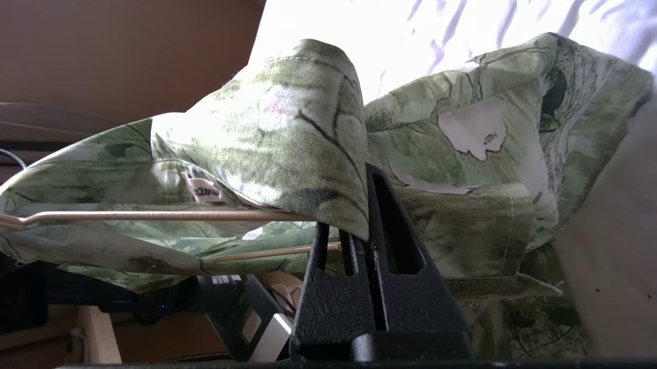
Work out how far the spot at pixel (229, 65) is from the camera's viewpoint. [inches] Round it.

~63 inches

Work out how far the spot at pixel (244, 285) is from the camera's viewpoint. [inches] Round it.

~27 inches

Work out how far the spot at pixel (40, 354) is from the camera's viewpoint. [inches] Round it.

~49 inches

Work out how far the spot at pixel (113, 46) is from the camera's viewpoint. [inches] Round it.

~52 inches

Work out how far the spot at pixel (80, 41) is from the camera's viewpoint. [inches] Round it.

~50 inches

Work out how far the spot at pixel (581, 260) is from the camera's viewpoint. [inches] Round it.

~12 inches

